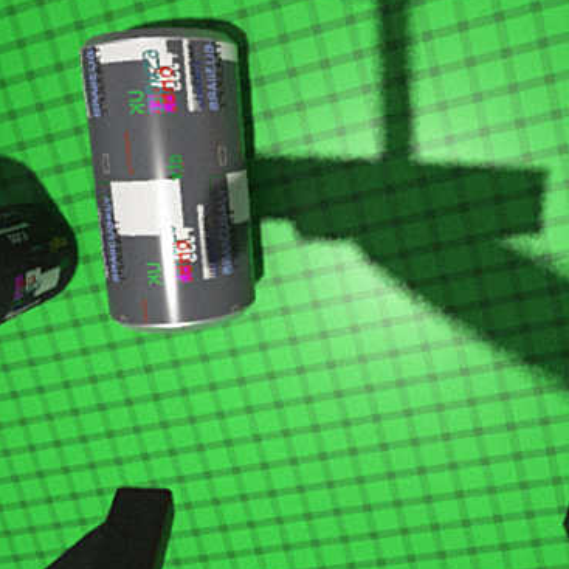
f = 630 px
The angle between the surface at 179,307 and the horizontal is 16 degrees.
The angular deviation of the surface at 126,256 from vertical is 70 degrees.
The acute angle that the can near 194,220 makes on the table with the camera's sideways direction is 86 degrees.
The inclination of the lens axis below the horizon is 72 degrees.
